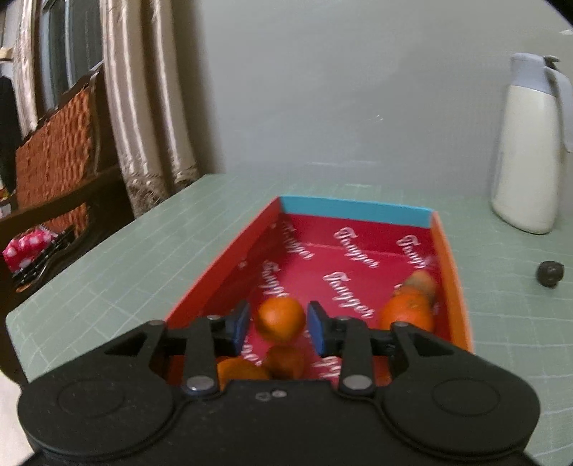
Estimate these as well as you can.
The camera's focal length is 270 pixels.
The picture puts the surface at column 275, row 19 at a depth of 16 inches.
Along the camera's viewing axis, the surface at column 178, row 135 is 21 inches out.
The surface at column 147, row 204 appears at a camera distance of 23 inches.
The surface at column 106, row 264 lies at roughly 12 inches from the camera.
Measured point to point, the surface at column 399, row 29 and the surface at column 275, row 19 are 9 inches apart.
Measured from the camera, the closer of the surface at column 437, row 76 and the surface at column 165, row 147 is the surface at column 437, row 76.
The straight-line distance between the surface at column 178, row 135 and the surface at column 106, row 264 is 14 inches.
